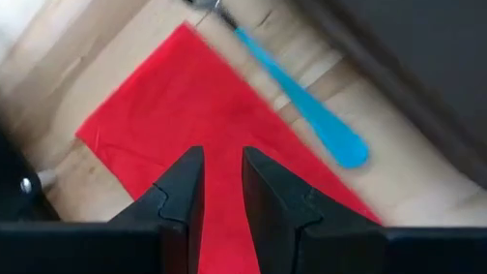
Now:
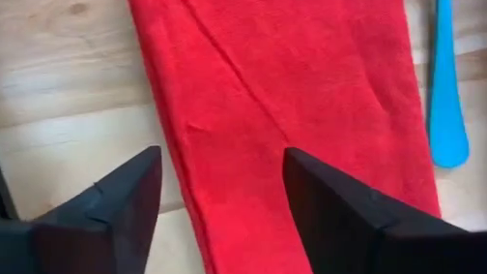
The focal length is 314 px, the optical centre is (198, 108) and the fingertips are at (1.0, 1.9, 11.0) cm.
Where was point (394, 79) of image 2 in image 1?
[264, 128]
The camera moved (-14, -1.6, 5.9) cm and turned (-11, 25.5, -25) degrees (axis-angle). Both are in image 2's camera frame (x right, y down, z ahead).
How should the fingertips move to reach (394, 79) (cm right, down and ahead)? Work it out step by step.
In image 1: (264, 128)
Lens distortion: small
Corrected for the turn = (264, 128) rotated by (11, -25.5, 25) degrees = (124, 64)
Disparity in x = 124 - 394 = -270 px
Pixels from centre = 124 - 198 = -74 px
Depth = (focal length * move right - pixels from centre * move ahead) / disparity = (314 * (-14) - (-74) * 5.9) / (-270) = (-4396 - (-436.6)) / (-270) = -3959.4 / (-270) = 14.7 cm
Right of the camera = (x - centre x) * depth / focal length = (394 - 198) * 14.7 / 314 = 9.2 cm
Down from the camera = (y - centre y) * depth / focal length = (79 - 108) * 14.7 / 314 = -1.4 cm
Offset = (right, down, depth) - fingertips = (9.2, -1.4, 14.7) - (1.0, 1.9, 11.0) = (8.2, -3.3, 3.7) cm
Between the fingers? no
